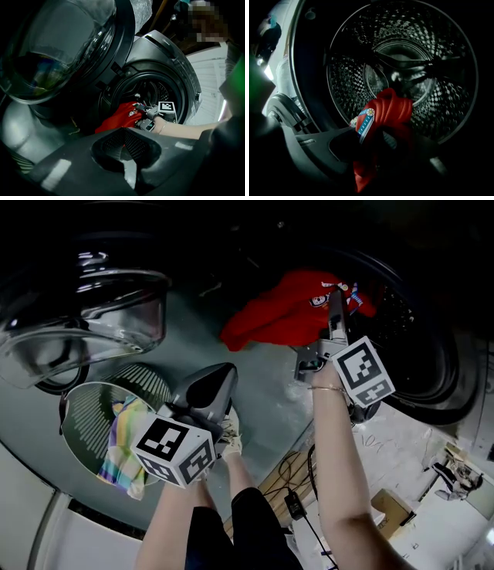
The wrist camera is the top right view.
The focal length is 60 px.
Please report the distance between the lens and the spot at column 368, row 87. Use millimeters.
519 mm
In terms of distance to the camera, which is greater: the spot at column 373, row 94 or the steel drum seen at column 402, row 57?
The spot at column 373, row 94
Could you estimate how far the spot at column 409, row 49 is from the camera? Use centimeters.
25.6 cm
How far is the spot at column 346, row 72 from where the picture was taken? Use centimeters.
30.6 cm
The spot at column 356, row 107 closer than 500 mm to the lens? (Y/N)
Y
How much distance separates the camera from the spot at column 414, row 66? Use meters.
0.288 m
